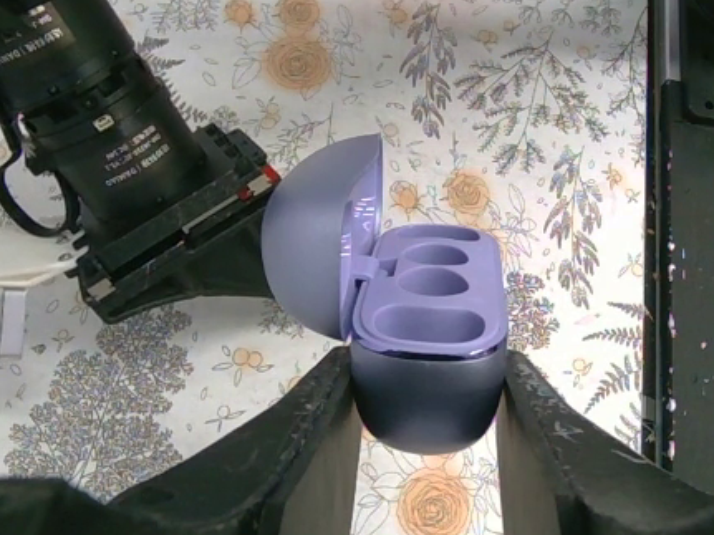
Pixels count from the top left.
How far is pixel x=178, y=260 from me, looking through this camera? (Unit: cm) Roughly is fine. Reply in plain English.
32 cm.
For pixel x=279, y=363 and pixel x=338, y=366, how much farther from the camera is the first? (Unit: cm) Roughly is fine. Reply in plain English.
Close to 28 cm.
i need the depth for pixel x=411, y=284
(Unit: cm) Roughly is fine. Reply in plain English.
13 cm or so.
